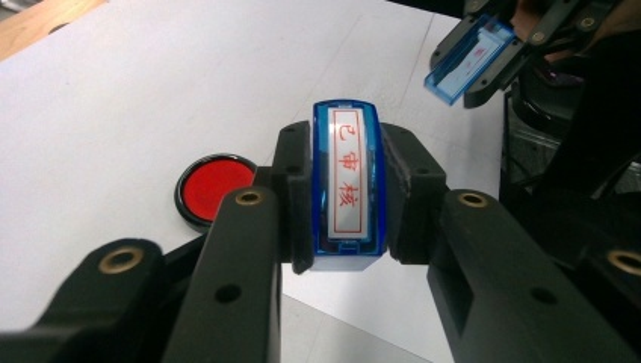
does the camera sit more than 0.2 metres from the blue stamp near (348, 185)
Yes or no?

no

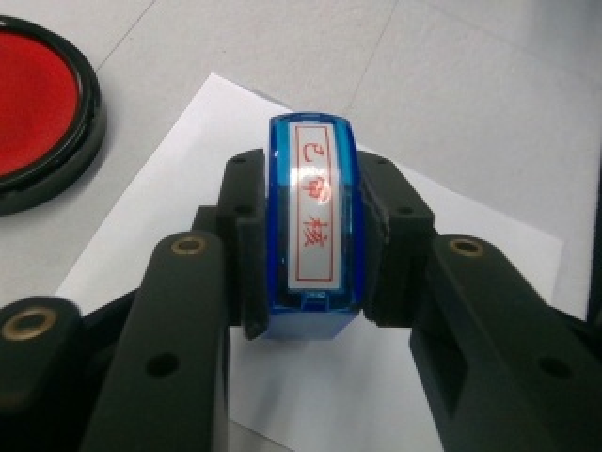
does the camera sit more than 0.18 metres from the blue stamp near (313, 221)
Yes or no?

no

